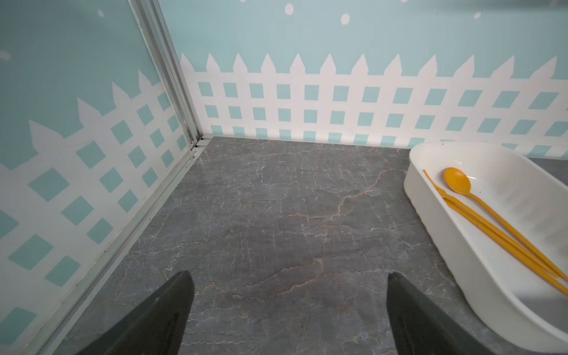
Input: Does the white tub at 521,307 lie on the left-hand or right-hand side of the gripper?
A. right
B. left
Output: A
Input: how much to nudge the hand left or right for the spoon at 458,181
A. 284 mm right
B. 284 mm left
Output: A
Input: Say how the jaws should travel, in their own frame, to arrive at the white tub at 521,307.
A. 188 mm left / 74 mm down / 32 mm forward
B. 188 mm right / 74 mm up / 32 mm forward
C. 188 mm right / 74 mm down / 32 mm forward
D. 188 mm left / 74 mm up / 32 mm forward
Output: C
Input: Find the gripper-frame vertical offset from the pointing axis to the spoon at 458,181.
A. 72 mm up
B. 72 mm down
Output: B
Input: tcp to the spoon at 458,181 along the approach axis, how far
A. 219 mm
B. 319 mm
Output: A
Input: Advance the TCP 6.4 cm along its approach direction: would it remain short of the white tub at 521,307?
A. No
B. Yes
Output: A
